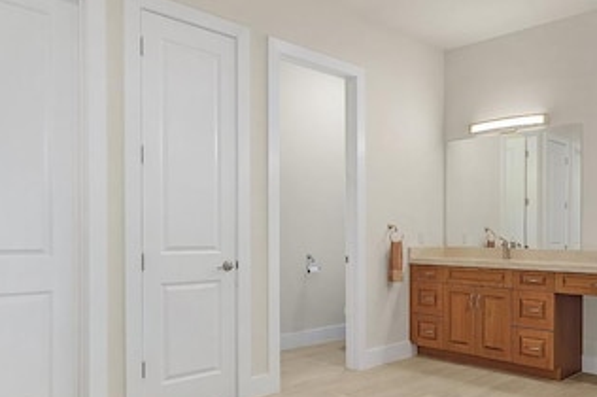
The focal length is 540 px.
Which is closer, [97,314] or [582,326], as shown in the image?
[97,314]

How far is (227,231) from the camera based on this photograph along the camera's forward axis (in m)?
3.70

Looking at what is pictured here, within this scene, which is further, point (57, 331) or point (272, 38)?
point (272, 38)

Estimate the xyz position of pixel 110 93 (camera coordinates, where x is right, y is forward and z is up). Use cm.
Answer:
(-98, 330, 55)

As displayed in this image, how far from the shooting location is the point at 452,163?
514cm

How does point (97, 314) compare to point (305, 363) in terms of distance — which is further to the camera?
point (305, 363)

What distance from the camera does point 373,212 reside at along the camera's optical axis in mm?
4591

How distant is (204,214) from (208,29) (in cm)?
117

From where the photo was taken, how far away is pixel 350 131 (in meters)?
4.55

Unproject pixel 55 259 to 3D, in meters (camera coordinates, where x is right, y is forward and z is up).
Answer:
(-1.23, 3.14, -0.34)

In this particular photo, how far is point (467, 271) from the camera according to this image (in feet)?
14.2

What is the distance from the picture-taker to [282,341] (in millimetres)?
5480

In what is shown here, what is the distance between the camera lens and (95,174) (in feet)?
10.5

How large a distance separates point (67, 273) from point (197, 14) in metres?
1.72

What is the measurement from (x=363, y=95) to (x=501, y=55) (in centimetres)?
137

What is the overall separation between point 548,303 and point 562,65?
6.55 ft

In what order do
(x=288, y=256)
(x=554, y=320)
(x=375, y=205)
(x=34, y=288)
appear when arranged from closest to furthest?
1. (x=34, y=288)
2. (x=554, y=320)
3. (x=375, y=205)
4. (x=288, y=256)

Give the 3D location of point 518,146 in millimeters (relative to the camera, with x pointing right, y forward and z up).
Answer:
(1951, 4593, 464)

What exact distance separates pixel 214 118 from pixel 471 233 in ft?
8.47

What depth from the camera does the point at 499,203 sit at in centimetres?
471

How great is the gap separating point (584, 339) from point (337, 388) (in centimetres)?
203

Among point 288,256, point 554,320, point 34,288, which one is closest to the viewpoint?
point 34,288

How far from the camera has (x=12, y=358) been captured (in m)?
2.97
